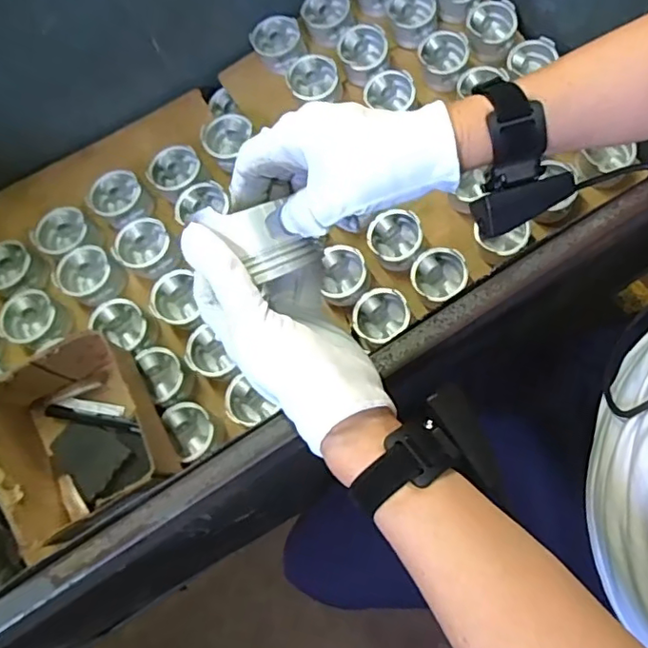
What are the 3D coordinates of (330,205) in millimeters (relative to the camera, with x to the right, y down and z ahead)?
(9, -72, 352)

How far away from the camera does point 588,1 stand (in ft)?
2.36

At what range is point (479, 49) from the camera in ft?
2.85

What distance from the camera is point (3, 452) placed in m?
0.76

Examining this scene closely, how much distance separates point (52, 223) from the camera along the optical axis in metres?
0.94

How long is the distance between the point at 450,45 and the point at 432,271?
14.55 inches

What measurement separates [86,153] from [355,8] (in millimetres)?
492

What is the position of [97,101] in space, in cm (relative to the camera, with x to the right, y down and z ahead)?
(-32.7, -33.9, 96.1)

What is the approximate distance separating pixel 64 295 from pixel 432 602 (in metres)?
0.76

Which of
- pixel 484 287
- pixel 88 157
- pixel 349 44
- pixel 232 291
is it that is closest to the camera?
pixel 232 291

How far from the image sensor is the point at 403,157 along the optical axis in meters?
0.35

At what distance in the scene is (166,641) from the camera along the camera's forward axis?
1031 millimetres

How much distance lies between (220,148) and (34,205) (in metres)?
0.30

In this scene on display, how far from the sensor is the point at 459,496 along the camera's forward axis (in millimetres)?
308

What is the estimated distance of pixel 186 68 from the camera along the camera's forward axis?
96.9 centimetres

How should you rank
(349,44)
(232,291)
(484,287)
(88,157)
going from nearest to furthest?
(232,291) < (484,287) < (349,44) < (88,157)

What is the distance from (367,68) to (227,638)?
97.0 centimetres

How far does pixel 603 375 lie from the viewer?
41.2cm

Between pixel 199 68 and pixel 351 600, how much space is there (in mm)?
832

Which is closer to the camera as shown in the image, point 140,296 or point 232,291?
point 232,291

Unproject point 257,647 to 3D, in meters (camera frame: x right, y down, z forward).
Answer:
(-0.099, 0.557, 1.010)

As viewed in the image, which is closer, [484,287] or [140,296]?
[484,287]
